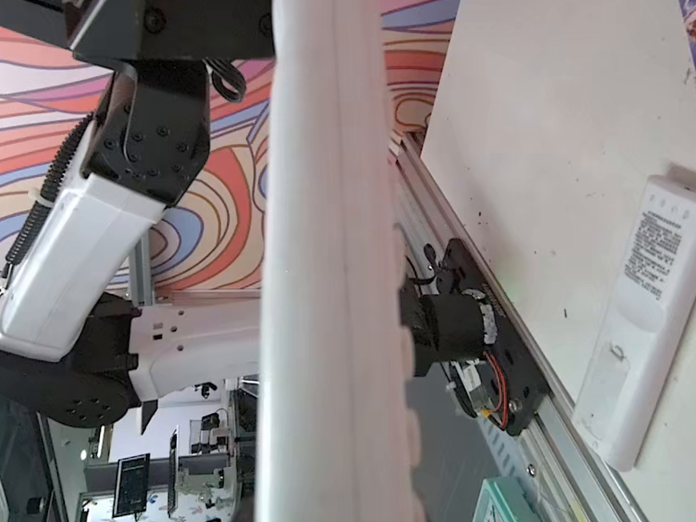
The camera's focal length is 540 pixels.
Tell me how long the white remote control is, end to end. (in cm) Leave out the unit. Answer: 17.5
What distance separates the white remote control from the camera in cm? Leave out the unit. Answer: 31.8
